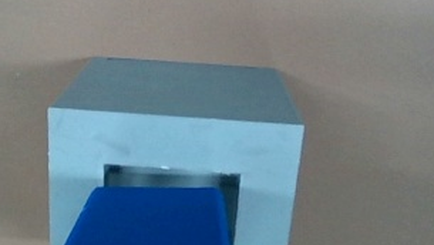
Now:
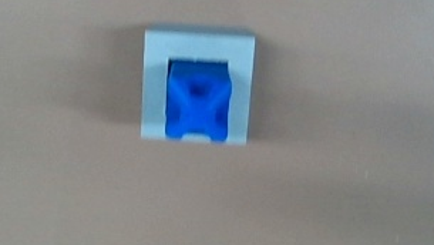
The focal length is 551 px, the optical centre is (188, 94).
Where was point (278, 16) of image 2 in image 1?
[338, 42]
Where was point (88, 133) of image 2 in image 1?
out of view
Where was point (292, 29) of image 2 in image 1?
[366, 66]
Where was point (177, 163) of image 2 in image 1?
out of view
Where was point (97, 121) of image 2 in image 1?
[1, 242]
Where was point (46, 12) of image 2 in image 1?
out of view
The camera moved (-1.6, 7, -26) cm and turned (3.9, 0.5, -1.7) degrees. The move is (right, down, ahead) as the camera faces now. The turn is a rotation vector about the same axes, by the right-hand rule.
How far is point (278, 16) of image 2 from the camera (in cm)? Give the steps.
In image 1: (338, 42)
Lens distortion: small
Without the rotation = (338, 42) rotated by (-3.9, -0.5, 1.7) degrees = (333, 84)
Parallax in y = 84 - 16 = 68 px
Pixels from centre = 84 - 94 = -10 px
Depth = (focal length * move down - pixels from centre * move ahead) / parallax = (551 * 7 - (-10) * (-26)) / 68 = (3857 - 260) / 68 = 3597 / 68 = 52.9 cm
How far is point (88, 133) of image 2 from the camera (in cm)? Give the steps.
In image 1: out of view, so can't triangulate
Depth: about 55.1 cm
